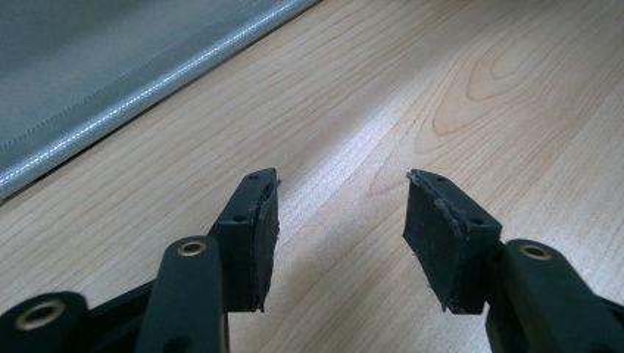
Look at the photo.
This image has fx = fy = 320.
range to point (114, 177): 5.7 in
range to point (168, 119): 6.3 in
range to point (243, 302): 3.0 in
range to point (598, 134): 5.8 in
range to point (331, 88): 6.6 in
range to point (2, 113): 6.4 in
